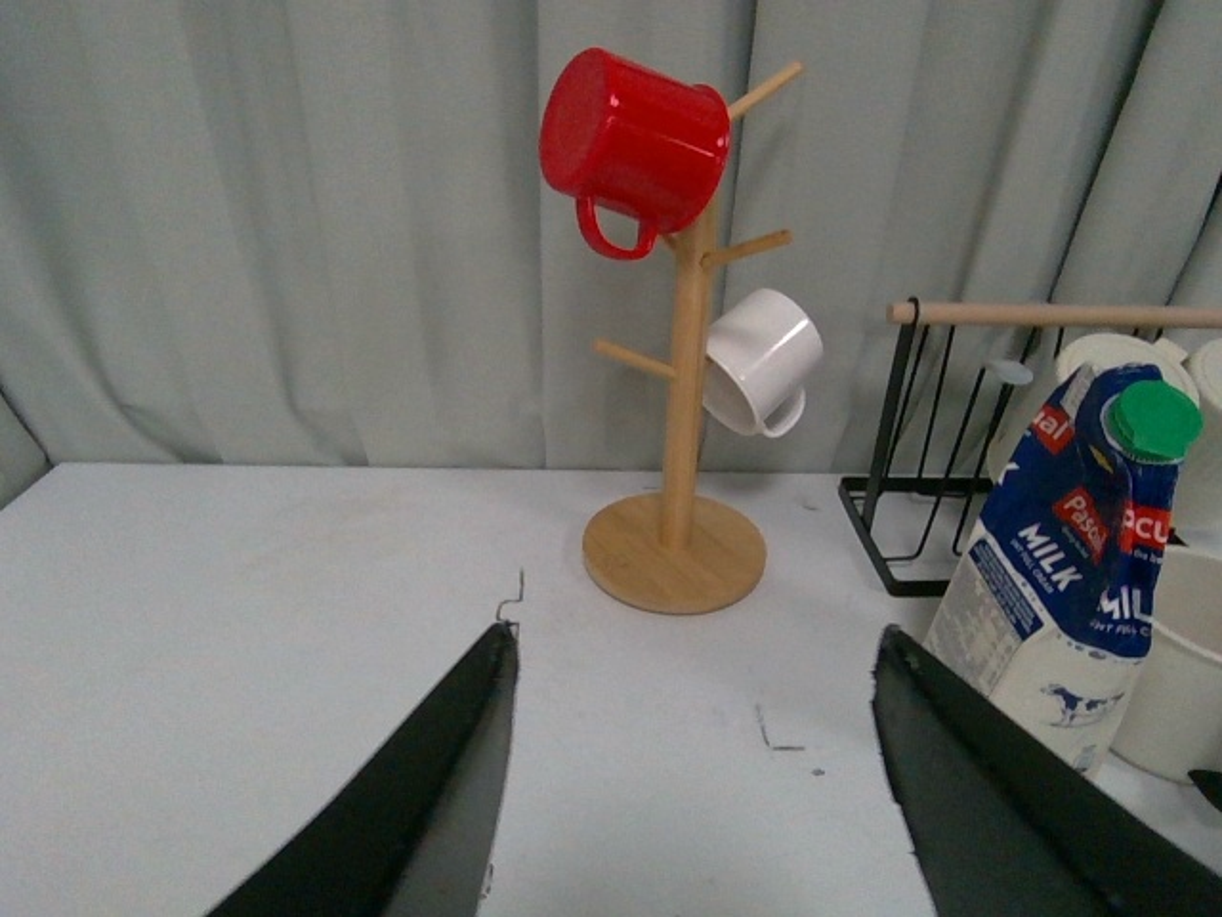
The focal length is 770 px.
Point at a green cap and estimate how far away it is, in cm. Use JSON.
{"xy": [1152, 419], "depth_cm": 28.7}
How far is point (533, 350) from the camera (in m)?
0.549
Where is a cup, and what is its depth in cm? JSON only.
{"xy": [766, 344], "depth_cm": 45.8}
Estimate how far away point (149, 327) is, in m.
0.548
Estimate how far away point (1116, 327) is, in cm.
47.6
